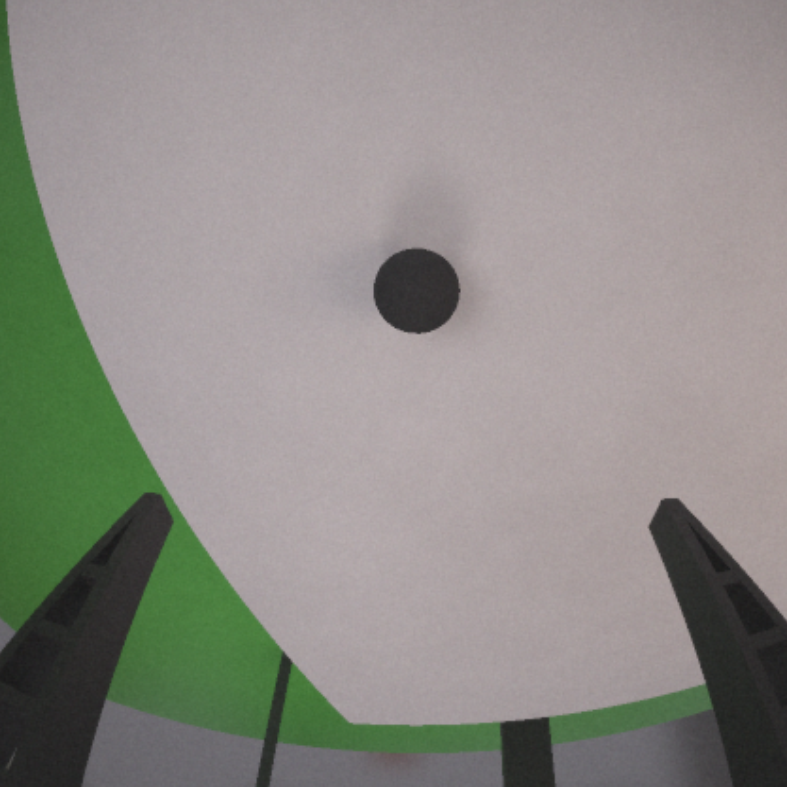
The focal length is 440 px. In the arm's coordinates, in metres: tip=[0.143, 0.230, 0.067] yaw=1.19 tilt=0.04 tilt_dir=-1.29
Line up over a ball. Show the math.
Ball: at (416, 291)
Going straight down, the gripper lands at: (420, 332)
Offset right in the picture ≈ -0.001 m
Offset up in the picture ≈ 0.017 m
Picture right, in the arm's axes = (cos(yaw), sin(yaw)) = (cos(1.19), sin(1.19)) = (0.372, 0.928)
Picture up, in the arm's axes = (-sin(yaw), cos(yaw)) = (-0.928, 0.372)
Move = offset right × picture right + offset up × picture up = -0.001 × (0.372, 0.928) + 0.017 × (-0.928, 0.372) = (-0.016, 0.005) m
New position = tip + move = (0.143, 0.230) + (-0.016, 0.005) = (0.127, 0.235) m
Length of the move = √((-0.016)² + 0.005²) = 0.017 m
Lined up already (within 0.02 m)? 0.017 < 0.02, so yes
